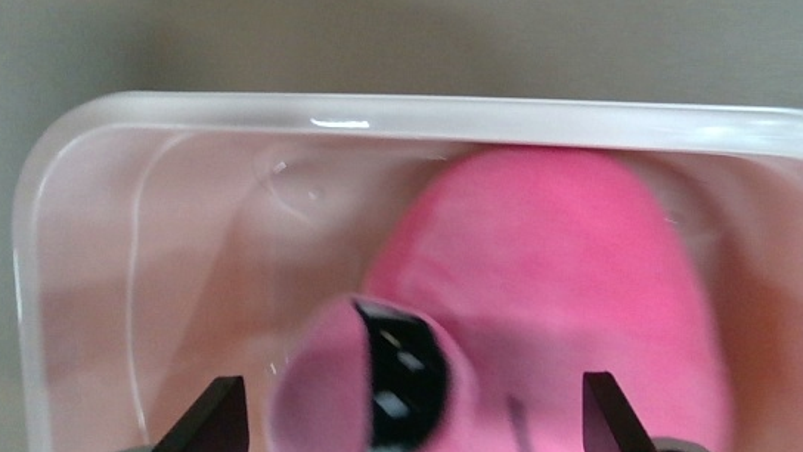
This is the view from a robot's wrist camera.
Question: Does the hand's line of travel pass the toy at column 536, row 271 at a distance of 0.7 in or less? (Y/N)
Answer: N

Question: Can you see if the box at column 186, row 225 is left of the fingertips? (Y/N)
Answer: Y

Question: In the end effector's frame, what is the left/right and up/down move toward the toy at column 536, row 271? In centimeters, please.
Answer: You'd move 4 cm right and 2 cm up.

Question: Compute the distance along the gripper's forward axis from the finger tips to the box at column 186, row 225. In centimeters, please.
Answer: The box at column 186, row 225 is 14 cm ahead.

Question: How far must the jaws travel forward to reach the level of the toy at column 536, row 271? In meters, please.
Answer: 0.04 m along the approach axis.

